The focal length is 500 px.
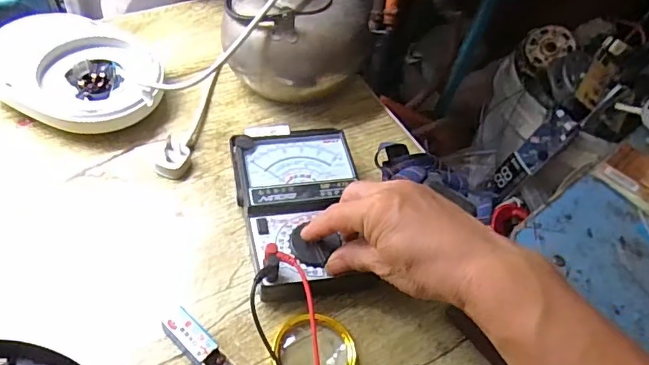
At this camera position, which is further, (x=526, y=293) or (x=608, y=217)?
(x=608, y=217)

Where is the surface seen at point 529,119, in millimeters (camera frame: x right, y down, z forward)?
(327, -99, 844)

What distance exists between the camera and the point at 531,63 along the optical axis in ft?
2.919

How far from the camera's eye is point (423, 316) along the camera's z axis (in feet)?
1.466

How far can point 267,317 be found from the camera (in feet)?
1.402

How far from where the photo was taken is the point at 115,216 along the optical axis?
0.471 metres

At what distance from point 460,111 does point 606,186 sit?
0.514 metres

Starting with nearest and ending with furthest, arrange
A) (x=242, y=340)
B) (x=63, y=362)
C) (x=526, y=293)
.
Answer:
(x=526, y=293), (x=63, y=362), (x=242, y=340)

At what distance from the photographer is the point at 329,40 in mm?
540

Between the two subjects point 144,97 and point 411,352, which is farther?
point 144,97

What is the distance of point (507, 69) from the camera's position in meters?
0.898

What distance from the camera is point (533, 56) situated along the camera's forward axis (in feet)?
2.961

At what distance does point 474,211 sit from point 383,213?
109mm

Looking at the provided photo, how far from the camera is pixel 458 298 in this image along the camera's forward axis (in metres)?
0.328

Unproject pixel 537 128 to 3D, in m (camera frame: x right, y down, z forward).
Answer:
(0.335, -0.083, 0.831)

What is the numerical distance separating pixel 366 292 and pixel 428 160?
5.25 inches

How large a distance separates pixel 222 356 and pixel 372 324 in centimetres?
13.4

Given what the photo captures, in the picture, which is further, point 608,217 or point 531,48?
point 531,48

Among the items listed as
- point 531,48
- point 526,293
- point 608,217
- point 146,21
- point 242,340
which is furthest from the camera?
point 531,48

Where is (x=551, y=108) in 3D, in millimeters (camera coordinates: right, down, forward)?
(345, -111, 809)

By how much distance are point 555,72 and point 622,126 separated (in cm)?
12.7

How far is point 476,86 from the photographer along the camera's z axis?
42.03 inches

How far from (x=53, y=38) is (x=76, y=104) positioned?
110 millimetres
